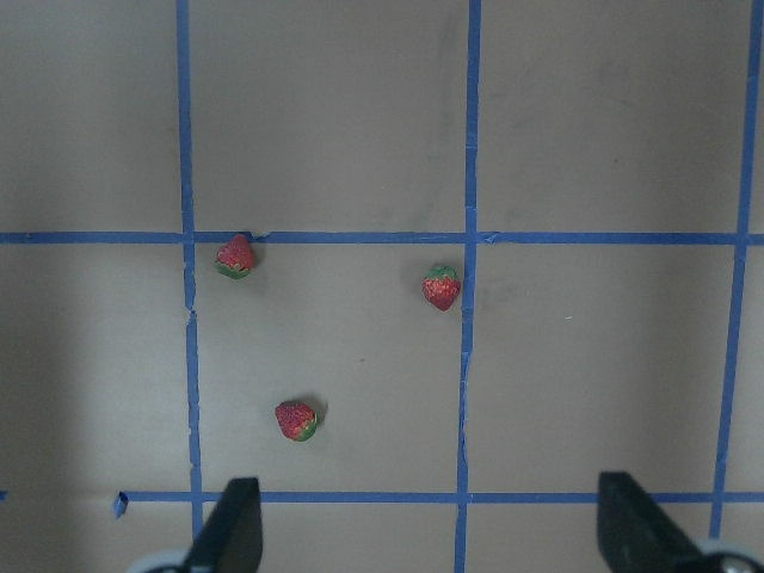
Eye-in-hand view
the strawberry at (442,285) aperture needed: 3.0 cm
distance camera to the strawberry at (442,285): 45.1 cm
